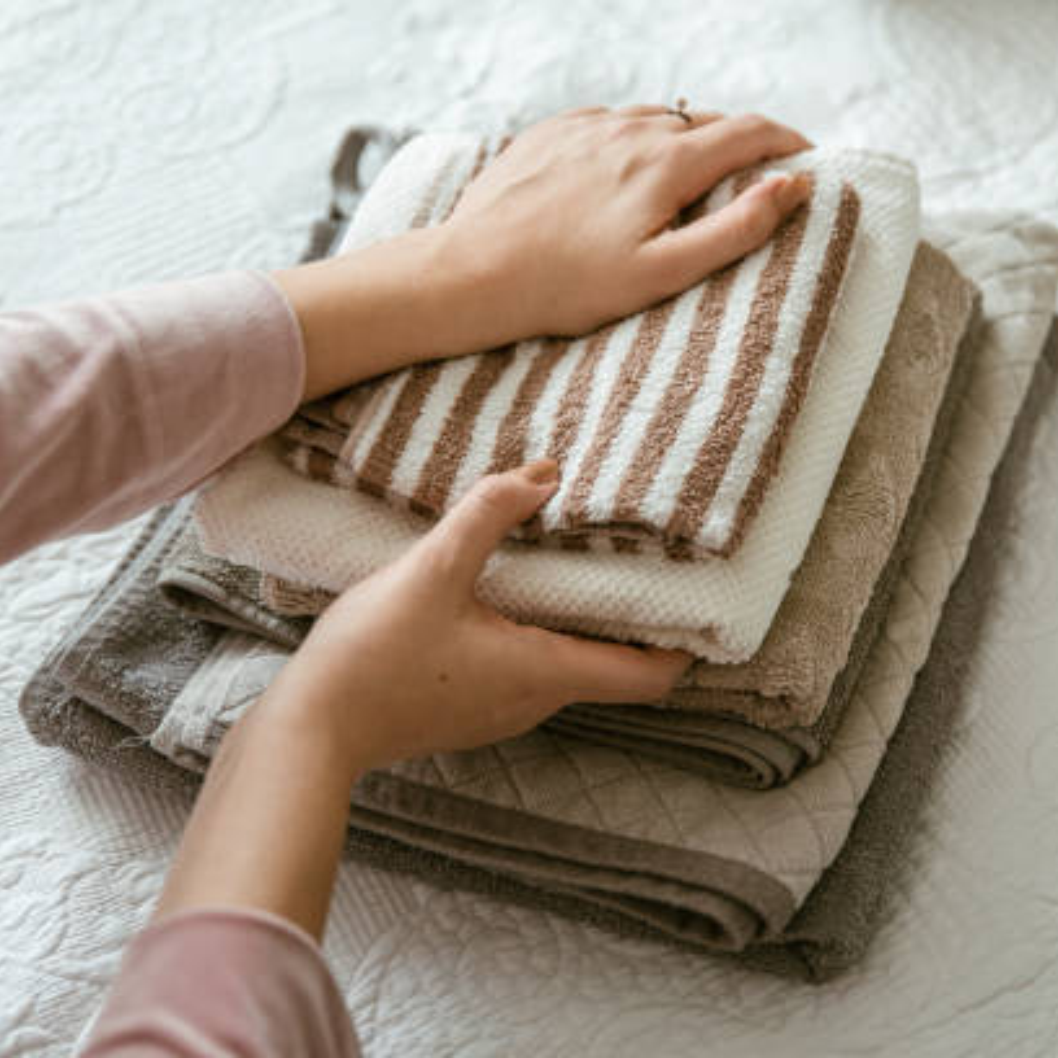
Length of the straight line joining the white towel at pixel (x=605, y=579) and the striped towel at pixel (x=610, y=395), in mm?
Roughly 76mm.
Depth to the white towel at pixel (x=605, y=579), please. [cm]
It's 79.4cm away.
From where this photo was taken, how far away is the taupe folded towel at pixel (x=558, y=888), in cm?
Roughly 84.3cm.
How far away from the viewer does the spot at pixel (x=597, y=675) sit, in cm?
About 78.5cm from the camera.
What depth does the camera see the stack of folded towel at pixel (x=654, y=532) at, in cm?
The depth is 78.3cm.
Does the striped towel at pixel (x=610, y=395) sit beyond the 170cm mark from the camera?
No.
